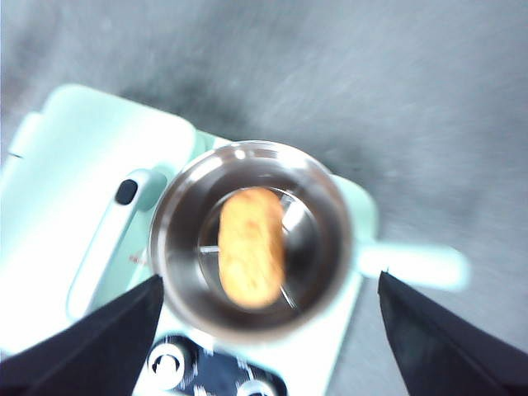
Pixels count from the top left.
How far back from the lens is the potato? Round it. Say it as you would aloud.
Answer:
Twenty-seven centimetres
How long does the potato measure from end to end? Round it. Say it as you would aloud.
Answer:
Nine centimetres
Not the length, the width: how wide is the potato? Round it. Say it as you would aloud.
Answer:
Five centimetres
